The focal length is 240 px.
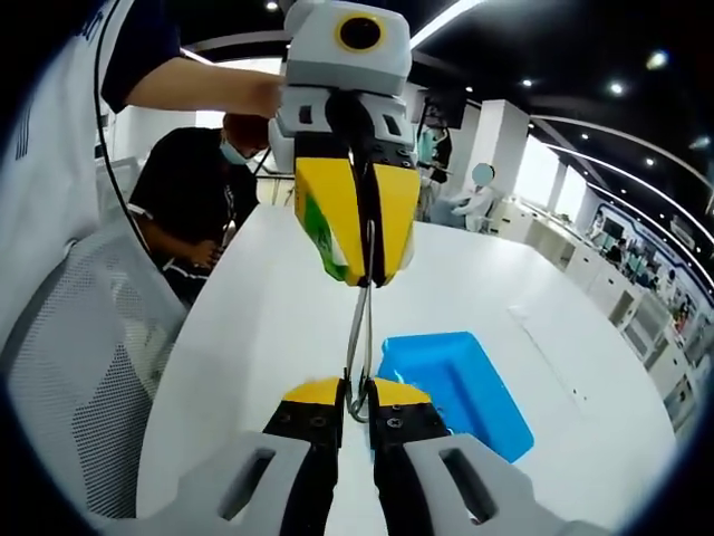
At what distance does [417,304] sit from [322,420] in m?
0.336

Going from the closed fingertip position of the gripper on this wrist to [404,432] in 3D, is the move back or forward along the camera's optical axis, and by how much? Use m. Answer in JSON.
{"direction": "back", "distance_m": 0.061}

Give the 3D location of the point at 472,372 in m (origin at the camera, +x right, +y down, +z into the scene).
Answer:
(0.137, 0.120, 0.243)

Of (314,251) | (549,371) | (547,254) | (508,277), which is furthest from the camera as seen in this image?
(547,254)

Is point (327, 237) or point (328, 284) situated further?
point (328, 284)

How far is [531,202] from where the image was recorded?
407.8 cm

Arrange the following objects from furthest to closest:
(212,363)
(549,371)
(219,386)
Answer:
(549,371) > (212,363) > (219,386)

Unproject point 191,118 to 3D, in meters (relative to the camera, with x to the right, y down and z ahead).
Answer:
(-3.233, -2.983, 2.941)

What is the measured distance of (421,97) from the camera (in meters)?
1.528

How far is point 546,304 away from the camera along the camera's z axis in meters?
0.476

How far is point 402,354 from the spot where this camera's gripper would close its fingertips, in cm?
13.2

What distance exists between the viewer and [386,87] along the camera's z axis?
11.7cm

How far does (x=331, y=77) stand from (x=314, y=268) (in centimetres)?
33.7

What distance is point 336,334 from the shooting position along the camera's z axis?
29.8cm

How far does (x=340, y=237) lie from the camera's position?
0.260ft

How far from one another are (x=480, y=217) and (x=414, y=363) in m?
2.272

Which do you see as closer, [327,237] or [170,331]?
[327,237]

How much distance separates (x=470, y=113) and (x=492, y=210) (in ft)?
9.531

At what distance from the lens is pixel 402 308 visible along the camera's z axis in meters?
0.370

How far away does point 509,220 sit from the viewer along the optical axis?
2909mm

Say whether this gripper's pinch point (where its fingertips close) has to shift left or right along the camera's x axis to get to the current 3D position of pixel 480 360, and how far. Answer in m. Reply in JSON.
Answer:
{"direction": "right", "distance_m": 0.138}

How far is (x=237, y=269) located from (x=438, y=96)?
1913 mm

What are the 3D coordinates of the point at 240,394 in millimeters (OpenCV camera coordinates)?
(-120, 123, 195)

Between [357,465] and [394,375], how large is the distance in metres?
0.095

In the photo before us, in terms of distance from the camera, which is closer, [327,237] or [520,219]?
[327,237]

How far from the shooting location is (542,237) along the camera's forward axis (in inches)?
94.93

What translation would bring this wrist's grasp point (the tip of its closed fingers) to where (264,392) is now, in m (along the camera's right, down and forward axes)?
(-0.100, 0.060, 0.080)
